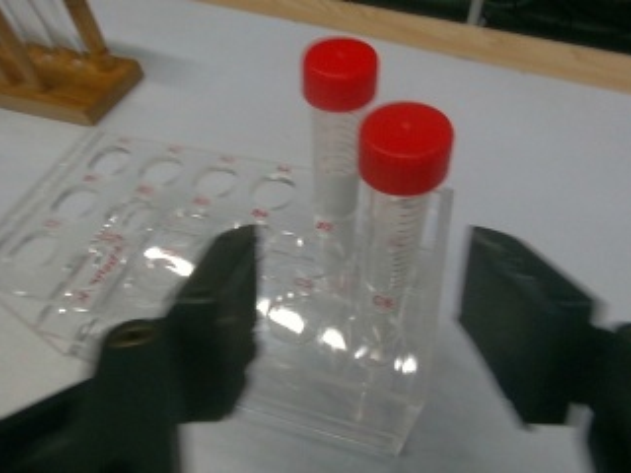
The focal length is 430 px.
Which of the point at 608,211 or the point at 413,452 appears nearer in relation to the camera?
the point at 413,452

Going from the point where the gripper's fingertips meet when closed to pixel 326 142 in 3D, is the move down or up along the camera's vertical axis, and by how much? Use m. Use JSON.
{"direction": "up", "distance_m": 0.034}

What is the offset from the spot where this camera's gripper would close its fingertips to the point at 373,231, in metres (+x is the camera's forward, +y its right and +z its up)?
(0.002, 0.006, 0.008)

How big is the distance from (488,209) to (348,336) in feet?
0.506

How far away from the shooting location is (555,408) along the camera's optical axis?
0.238ft

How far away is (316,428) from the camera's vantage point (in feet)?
0.573

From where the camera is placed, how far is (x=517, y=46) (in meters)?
0.386

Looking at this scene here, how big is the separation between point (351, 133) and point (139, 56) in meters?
0.315

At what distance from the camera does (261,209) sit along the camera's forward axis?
0.156m

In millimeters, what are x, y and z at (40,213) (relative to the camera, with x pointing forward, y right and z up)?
(158, -101, 8)

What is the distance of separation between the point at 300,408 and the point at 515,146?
0.211 metres

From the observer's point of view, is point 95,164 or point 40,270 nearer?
point 40,270

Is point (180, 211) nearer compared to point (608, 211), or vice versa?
point (180, 211)

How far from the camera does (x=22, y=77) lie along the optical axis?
0.318 metres

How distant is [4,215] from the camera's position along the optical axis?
0.255 metres

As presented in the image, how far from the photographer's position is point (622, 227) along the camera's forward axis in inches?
9.08

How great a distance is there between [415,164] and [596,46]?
70.76 inches

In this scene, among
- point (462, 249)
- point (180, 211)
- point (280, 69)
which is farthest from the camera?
point (280, 69)

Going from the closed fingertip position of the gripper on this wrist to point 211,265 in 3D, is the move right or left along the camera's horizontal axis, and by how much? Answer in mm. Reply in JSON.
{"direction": "left", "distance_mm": 29}

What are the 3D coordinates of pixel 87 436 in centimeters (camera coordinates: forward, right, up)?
(4.9, -2.6, -2.3)

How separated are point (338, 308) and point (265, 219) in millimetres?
44

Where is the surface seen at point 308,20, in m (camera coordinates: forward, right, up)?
(0.432, -0.007, 0.219)

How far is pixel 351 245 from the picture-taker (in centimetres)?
14.4

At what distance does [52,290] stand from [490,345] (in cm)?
13.3

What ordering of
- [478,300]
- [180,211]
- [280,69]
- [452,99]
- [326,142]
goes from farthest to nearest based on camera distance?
[280,69] > [452,99] > [180,211] > [326,142] > [478,300]

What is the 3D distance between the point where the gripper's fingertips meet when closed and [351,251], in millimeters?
30

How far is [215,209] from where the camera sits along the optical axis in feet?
0.519
